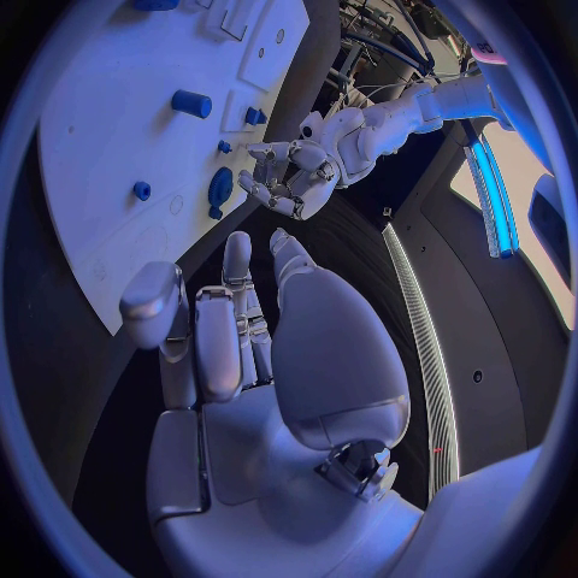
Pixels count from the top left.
(1) Can you see whether point x=348, y=252 or point x=152, y=222 is farther from the camera? Tell me briefly.
Solution: Point x=348, y=252.
(2) Point x=419, y=395 — depth? Tell me briefly.
Solution: 0.99 m.
(3) Taking 3.3 m as the threshold, is point x=412, y=300 beyond it from the camera?
Solution: No
(4) How far does point x=428, y=241 lie from the point of view of this shot? Answer in a sentence.
Solution: Point x=428, y=241 sits about 1.76 m away.
(5) How far are point x=412, y=246 and point x=412, y=300 from each other? Answer in a sentence.
Solution: I get 0.78 m.
(6) Quick one: point x=412, y=246 or point x=426, y=299, which is farther out from the camera? Tell me briefly.
Solution: Point x=412, y=246, I'd say.
